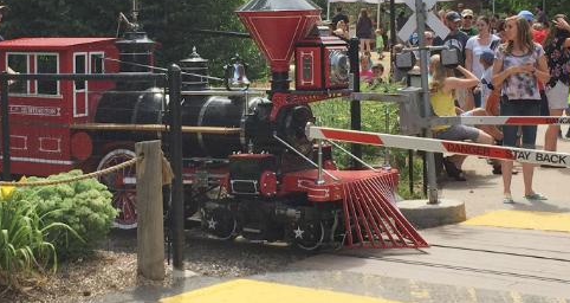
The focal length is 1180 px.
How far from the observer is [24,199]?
8930 mm

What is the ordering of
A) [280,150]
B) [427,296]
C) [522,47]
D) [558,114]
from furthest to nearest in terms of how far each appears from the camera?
[558,114] → [522,47] → [280,150] → [427,296]

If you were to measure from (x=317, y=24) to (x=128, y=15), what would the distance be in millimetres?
9207

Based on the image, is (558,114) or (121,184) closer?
(121,184)

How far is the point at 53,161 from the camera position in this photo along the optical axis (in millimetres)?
11695

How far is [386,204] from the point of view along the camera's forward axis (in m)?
10.5

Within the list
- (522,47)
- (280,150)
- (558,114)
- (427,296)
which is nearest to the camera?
(427,296)

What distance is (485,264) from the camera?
31.5 feet

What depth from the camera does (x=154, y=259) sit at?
9.04m

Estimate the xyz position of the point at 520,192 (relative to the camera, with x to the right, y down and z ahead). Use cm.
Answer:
(276, 48, 1366)

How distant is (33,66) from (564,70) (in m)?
7.06

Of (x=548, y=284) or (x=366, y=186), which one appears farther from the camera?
(x=366, y=186)

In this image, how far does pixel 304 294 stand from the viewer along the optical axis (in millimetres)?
8709

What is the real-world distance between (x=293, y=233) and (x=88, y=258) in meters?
1.93

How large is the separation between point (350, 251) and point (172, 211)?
1.75 m

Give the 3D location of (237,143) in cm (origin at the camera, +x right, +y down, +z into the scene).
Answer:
(-44, -7, 1099)

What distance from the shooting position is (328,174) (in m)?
10.3

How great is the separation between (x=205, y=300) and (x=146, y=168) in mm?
1189

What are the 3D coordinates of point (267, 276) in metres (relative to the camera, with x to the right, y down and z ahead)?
(-0.14, 1.00, 9.45)

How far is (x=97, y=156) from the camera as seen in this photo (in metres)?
11.5

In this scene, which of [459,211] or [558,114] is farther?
[558,114]

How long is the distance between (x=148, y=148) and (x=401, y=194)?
500 cm

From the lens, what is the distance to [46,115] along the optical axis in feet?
38.5
